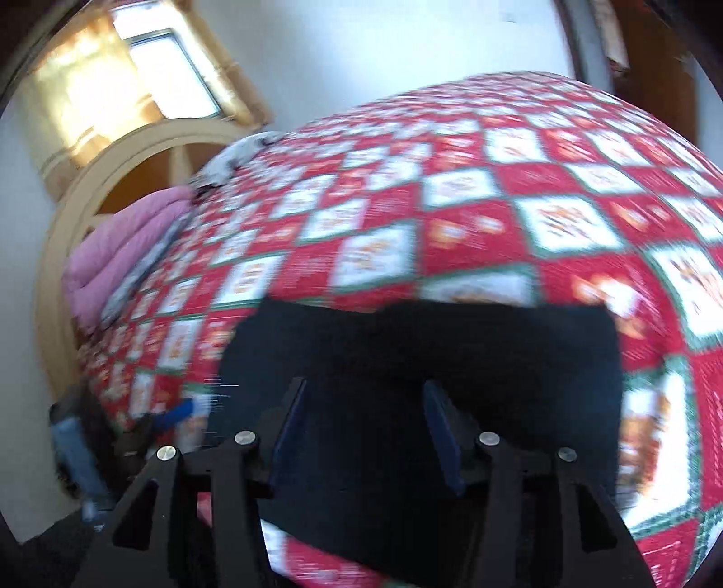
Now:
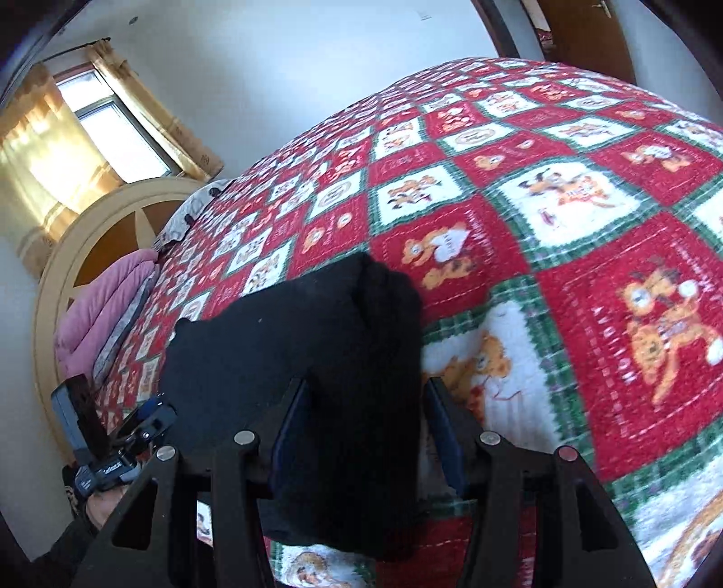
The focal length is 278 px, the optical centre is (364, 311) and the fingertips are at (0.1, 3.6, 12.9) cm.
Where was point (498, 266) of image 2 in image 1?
[669, 339]
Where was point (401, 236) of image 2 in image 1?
[573, 271]
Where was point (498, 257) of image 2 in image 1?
[667, 330]
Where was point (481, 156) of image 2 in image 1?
[623, 208]
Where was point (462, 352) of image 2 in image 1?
[647, 407]
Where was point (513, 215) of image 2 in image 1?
[671, 291]
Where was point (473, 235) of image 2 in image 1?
[643, 299]
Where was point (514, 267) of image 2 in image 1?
[678, 344]
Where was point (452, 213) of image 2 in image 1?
[619, 265]
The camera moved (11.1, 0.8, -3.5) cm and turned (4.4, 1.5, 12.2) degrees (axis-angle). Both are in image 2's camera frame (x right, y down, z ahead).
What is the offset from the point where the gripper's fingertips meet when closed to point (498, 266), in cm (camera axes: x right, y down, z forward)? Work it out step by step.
In image 1: (669, 339)
Lens distortion: too large to triangulate
Depth by eye ≈ 12.5 cm
Right of the camera ≈ 6.6 cm
Down from the camera ≈ -2.2 cm
From the fingertips = (right, down, depth) − fingertips = (6.6, -2.2, 12.5) − (0.1, 3.6, 12.9) = (6.5, -5.8, -0.4) cm
Between the fingers? no
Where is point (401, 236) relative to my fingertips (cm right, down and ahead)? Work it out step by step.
In image 1: (573, 271)
Lens distortion: too large to triangulate
Depth by eye ≈ 19.6 cm
Right of the camera = (x − centre x) × depth ÷ focal length = (401 − 364) × 19.6 ÷ 278 = 2.6 cm
Down from the camera = (y − centre y) × depth ÷ focal length = (236 − 311) × 19.6 ÷ 278 = -5.3 cm
From the fingertips = (right, down, depth) − fingertips = (2.6, -5.3, 19.6) − (0.1, 3.6, 12.9) = (2.5, -8.9, 6.7) cm
Between the fingers? no
